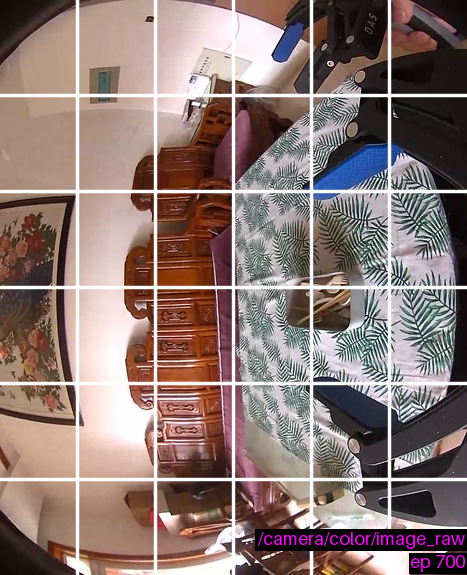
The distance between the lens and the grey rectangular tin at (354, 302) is 0.4 metres.
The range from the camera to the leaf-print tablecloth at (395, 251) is 0.3 metres.
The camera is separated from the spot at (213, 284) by 1.6 metres.
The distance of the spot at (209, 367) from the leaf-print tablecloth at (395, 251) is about 1.4 metres.
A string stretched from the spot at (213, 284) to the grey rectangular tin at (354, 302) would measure 1.2 metres.
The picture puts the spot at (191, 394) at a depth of 1.5 metres.
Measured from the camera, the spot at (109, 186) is 1.4 metres away.
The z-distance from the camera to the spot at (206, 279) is 1.6 metres.
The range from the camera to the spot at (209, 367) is 1.5 metres.
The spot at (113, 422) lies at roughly 1.3 metres from the camera.
